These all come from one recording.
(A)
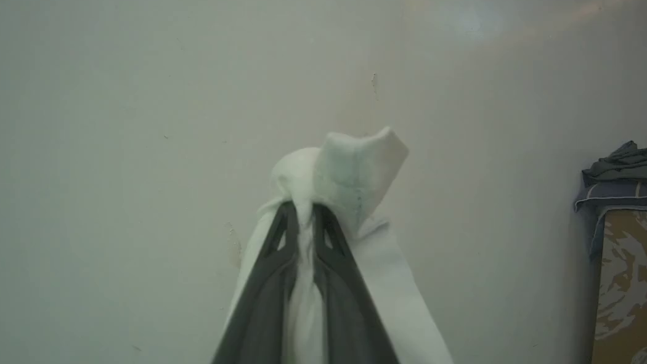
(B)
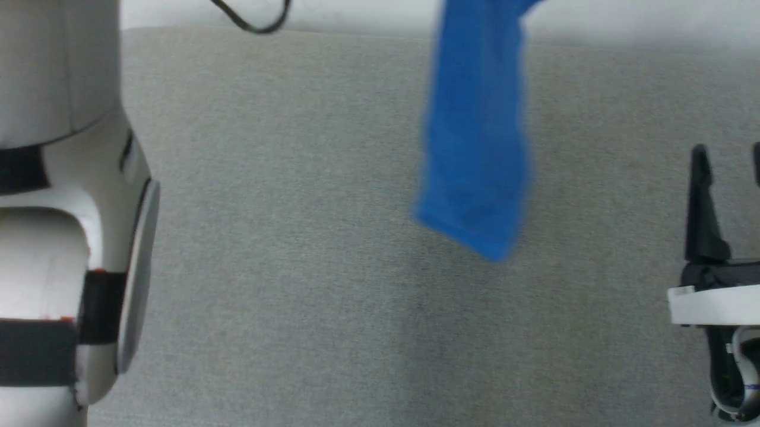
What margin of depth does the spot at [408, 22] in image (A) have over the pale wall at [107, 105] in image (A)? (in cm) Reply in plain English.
The gap is 20.5 cm.
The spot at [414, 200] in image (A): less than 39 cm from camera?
no
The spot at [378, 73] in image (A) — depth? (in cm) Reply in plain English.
It's 56.3 cm away.
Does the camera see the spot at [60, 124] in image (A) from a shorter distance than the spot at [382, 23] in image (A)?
yes
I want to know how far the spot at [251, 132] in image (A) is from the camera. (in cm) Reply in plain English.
Estimated at 47.0 cm.
